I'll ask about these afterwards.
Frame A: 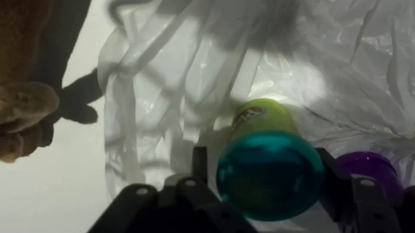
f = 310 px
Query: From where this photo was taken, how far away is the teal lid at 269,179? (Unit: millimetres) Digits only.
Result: 142
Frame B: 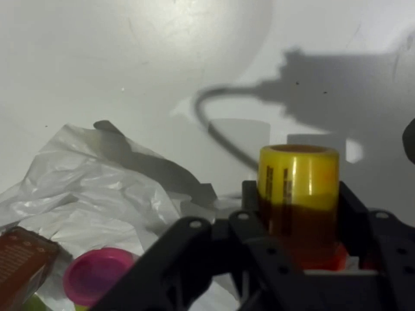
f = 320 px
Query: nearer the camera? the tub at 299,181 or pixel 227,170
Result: tub at 299,181
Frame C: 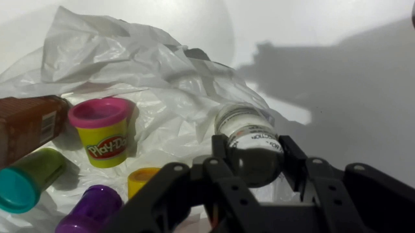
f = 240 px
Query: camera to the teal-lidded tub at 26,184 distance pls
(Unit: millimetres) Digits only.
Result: 220
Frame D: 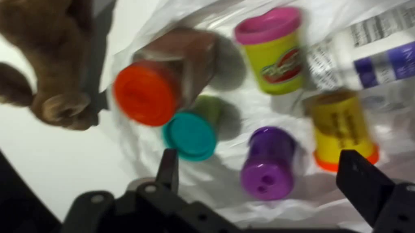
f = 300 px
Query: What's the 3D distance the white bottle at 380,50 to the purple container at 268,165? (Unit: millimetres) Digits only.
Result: 118
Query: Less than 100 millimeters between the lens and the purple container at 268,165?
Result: no
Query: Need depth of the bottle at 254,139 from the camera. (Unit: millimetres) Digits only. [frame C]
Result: 152
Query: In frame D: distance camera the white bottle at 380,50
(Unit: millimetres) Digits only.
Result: 190
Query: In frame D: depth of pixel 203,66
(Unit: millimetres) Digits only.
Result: 233
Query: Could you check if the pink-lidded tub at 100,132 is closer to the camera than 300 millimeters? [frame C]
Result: yes
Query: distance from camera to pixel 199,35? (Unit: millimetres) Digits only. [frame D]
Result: 243
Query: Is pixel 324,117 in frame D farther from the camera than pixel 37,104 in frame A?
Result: yes
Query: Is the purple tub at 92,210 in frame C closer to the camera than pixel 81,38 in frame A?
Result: no
